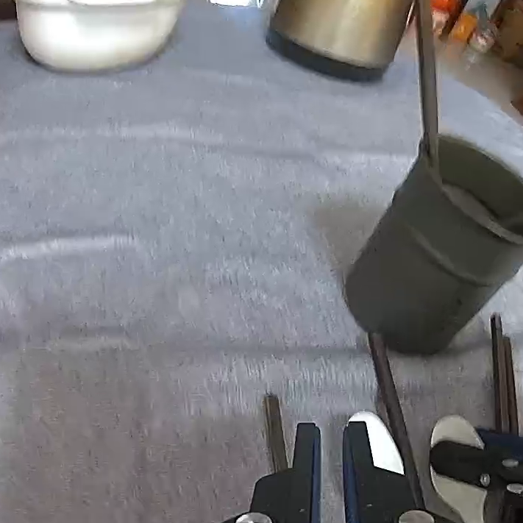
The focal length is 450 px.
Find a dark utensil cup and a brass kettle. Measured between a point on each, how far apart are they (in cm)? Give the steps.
Dark utensil cup: at (436, 254), depth ~ 19.7 cm
Brass kettle: at (343, 12), depth ~ 38.1 cm
Offset in the image plane ~ 28.5 cm
Depth offset = 38.1 - 19.7 = 18.4 cm
Straight-line distance = sqrt(offset in the image plane**2 + depth offset**2) = sqrt(28.5**2 + 18.4**2) = 33.9 cm
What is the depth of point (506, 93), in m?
2.93
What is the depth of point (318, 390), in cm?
20.2
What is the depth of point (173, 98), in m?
0.30
